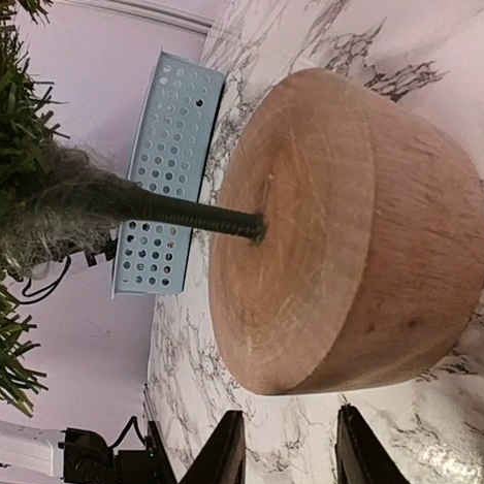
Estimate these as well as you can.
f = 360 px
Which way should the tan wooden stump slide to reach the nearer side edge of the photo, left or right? Right.
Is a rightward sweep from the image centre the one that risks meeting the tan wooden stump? Yes.
